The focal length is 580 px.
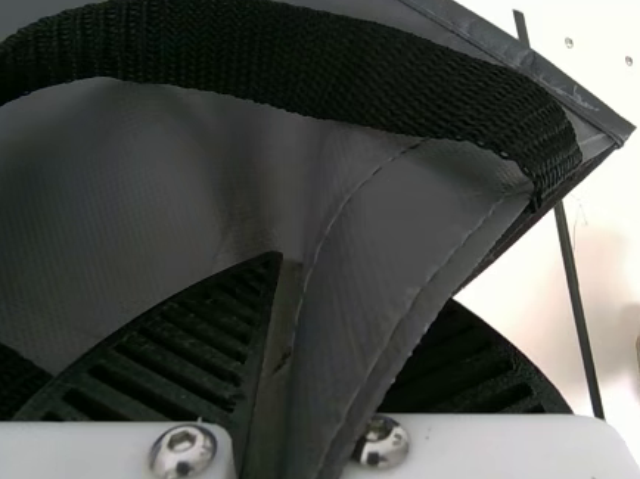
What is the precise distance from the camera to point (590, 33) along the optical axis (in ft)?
2.13

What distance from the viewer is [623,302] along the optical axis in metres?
0.59

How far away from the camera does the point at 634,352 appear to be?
591 millimetres

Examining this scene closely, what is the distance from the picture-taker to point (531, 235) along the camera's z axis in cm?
52.7

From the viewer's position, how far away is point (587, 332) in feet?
1.80

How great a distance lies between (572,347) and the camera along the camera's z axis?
0.53 m

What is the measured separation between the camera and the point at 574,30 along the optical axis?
2.084 ft

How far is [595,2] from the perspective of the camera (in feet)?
1.91

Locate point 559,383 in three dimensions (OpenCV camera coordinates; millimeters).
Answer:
(218, 131, 513)

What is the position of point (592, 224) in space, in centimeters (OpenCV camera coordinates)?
(28.7, -1.6, 58.9)

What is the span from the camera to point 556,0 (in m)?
0.57

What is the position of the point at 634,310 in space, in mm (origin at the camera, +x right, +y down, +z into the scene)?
(343, 77, 606)
